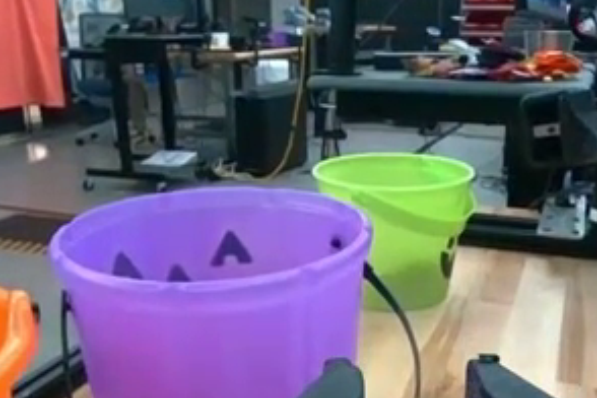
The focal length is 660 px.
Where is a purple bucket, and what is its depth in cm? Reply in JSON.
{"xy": [181, 297], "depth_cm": 28.3}
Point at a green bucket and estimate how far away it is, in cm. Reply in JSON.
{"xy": [407, 212], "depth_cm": 53.5}
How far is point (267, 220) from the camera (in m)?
0.447
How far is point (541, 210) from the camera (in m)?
0.856
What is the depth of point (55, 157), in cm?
532.9
